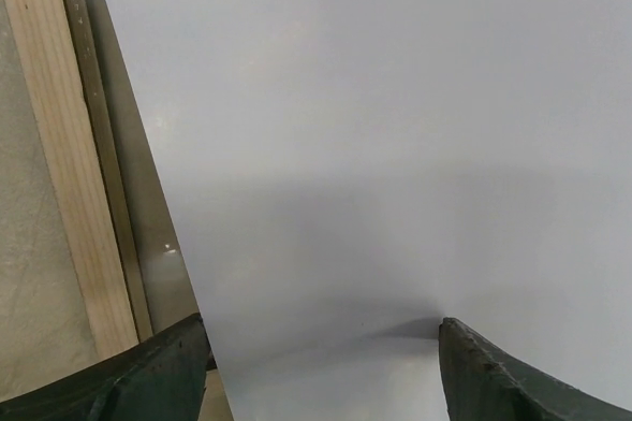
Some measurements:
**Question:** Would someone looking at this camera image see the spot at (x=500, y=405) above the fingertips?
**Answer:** no

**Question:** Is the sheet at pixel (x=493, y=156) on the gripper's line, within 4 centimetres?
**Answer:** no

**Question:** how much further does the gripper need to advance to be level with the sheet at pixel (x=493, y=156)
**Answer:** 3.1 centimetres

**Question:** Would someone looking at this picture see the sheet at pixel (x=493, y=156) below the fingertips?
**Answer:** no

